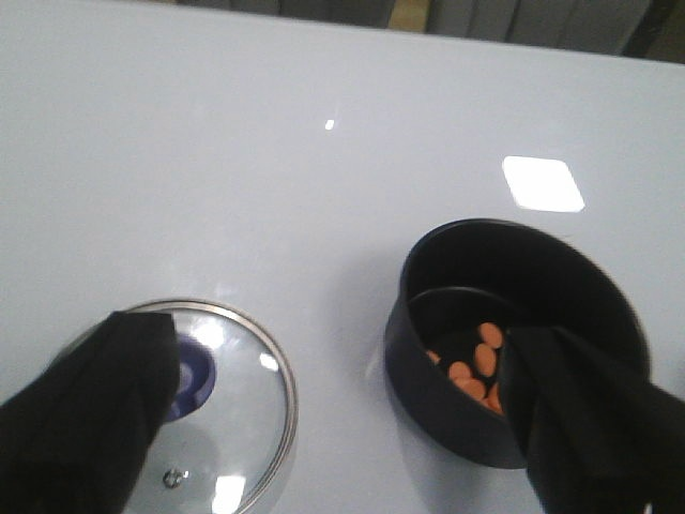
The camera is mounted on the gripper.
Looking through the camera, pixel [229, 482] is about 34.1 cm away.
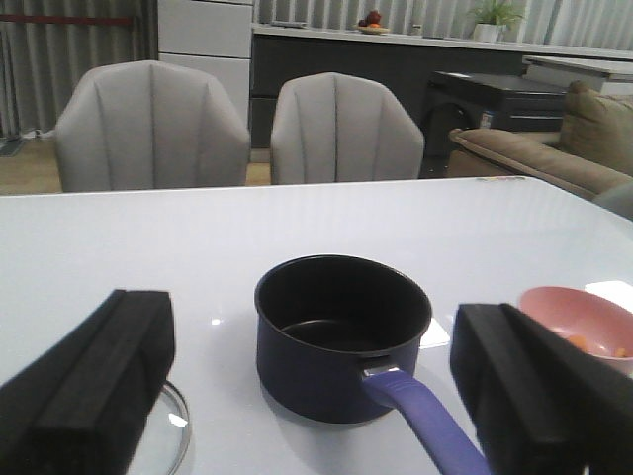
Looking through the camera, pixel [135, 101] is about 132.0 cm away.
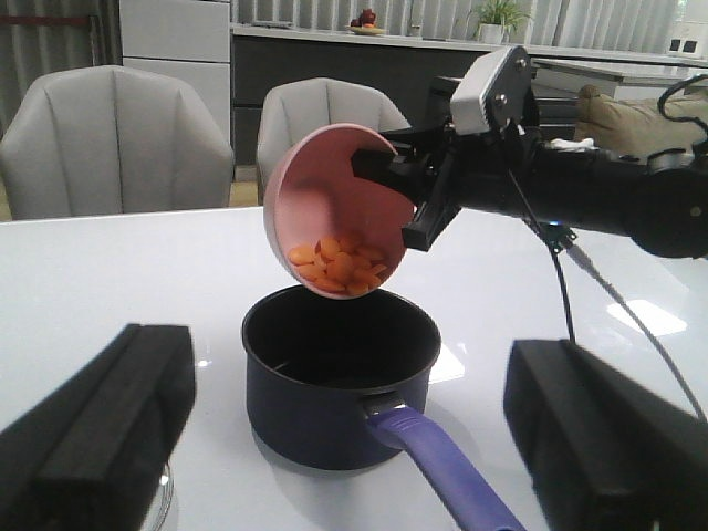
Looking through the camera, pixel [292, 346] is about 54.6 cm away.
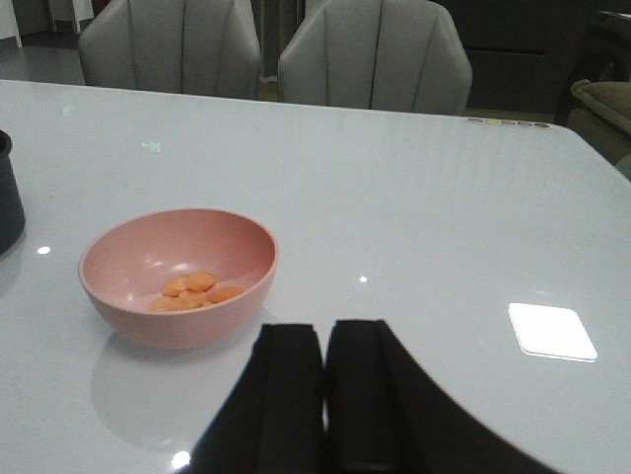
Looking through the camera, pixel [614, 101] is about 138.5 cm away.
